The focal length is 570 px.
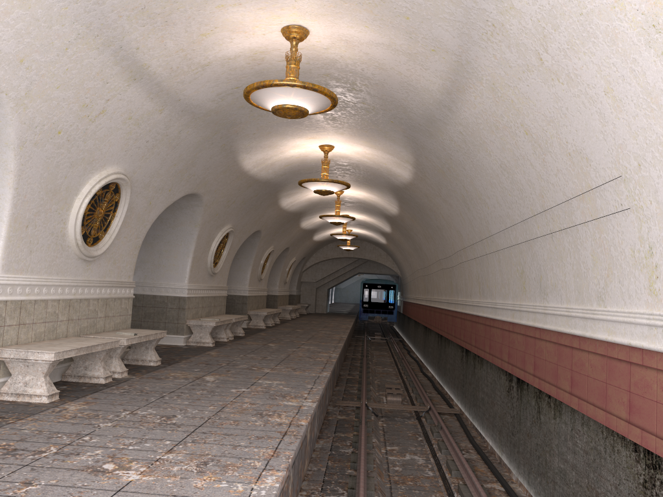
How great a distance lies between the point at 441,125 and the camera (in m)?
7.36

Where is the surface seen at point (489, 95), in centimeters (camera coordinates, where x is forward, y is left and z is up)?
(560, -154, 149)

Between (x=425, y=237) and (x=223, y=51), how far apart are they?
9.57 metres

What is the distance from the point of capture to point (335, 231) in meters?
25.5

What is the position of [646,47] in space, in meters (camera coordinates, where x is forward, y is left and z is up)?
(3.26, -1.79, 1.14)

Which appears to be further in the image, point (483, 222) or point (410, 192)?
point (410, 192)

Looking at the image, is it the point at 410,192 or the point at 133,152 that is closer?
the point at 133,152

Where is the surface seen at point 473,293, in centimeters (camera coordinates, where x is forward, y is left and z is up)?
(1047, -259, -82)

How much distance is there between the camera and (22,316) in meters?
6.08

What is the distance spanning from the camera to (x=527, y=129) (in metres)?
5.37

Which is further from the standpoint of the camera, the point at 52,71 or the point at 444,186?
the point at 444,186

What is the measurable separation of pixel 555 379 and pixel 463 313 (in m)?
5.65

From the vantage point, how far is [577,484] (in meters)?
5.38

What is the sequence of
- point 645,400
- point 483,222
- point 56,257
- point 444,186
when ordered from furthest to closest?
point 444,186
point 483,222
point 56,257
point 645,400

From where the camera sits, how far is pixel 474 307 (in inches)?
408

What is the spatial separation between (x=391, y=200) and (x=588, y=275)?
32.5ft

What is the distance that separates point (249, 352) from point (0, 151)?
21.2 feet

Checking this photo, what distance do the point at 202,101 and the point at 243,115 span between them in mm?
1104

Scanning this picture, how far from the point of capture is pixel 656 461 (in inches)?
157

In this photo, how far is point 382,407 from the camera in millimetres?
11109

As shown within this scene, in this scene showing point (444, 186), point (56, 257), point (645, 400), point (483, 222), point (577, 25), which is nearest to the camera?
point (577, 25)

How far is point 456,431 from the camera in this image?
9846 mm

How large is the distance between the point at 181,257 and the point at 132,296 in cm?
284
